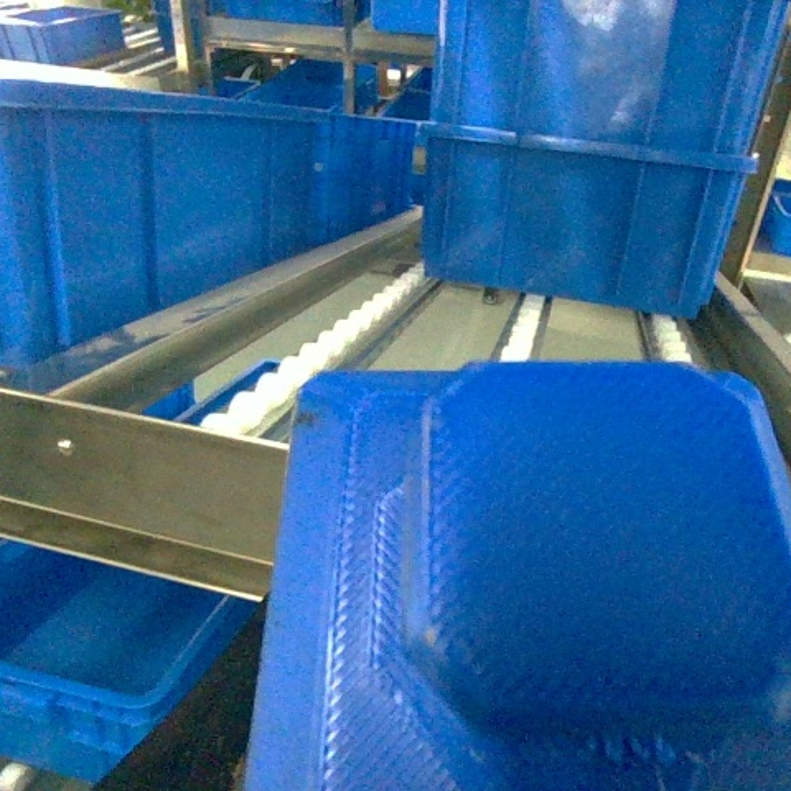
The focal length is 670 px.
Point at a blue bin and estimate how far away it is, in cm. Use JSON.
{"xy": [592, 163], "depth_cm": 68.1}
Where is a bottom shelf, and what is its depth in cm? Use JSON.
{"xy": [83, 478], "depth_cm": 35.2}
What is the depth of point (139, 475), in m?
0.34
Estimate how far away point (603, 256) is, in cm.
71.7
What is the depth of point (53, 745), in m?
0.68
